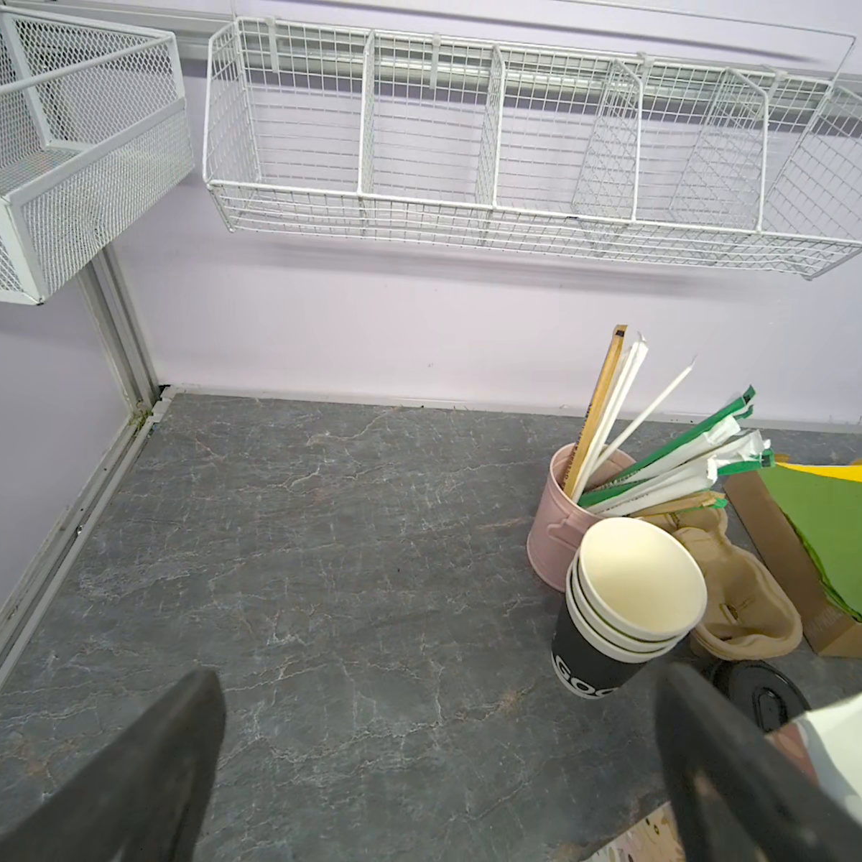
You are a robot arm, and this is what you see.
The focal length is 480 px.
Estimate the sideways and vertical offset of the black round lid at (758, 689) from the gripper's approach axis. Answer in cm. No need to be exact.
27cm to the right and 27cm down
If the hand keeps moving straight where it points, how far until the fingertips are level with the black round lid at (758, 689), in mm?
approximately 198mm
